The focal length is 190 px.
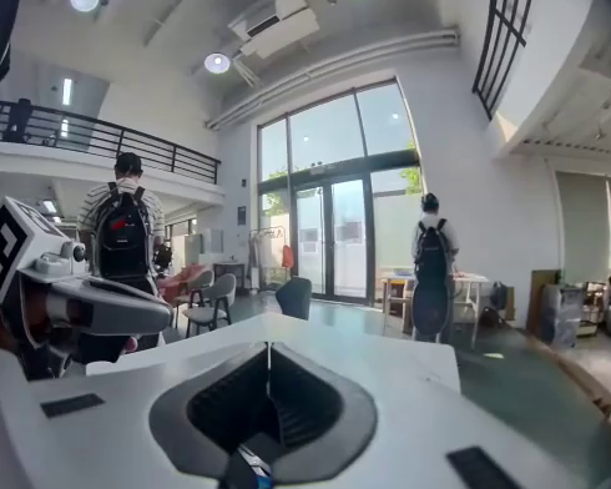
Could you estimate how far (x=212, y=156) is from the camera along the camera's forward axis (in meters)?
4.489

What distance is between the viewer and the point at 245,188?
4.306 m

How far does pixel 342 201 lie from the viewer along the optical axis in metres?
3.707

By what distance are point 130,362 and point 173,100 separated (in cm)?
548.2

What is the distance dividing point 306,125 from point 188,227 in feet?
14.632

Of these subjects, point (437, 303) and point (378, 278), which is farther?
point (378, 278)

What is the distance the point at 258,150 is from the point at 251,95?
1375mm

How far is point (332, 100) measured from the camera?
373.1cm

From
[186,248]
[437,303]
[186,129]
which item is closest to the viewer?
[437,303]

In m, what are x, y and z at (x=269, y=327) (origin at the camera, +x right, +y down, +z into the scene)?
(-0.127, 0.313, 0.661)

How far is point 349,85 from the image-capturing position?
11.279 ft

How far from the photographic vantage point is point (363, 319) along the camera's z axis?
2809mm

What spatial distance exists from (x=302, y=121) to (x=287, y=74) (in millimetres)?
1253

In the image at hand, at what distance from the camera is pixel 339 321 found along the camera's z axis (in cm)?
277.7

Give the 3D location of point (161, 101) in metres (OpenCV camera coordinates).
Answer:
(-3.160, -3.389, 2.940)

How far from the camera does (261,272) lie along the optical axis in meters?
4.426

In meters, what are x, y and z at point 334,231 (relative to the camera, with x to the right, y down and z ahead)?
(0.587, -0.261, 3.775)

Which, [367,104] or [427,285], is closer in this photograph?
[427,285]

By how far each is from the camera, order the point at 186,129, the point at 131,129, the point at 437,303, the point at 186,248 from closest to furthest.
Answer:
1. the point at 437,303
2. the point at 131,129
3. the point at 186,129
4. the point at 186,248

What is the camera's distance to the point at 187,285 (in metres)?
2.127

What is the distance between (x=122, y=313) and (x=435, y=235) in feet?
6.267

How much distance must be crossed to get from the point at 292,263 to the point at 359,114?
340.3cm

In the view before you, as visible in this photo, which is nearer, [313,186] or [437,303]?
[437,303]
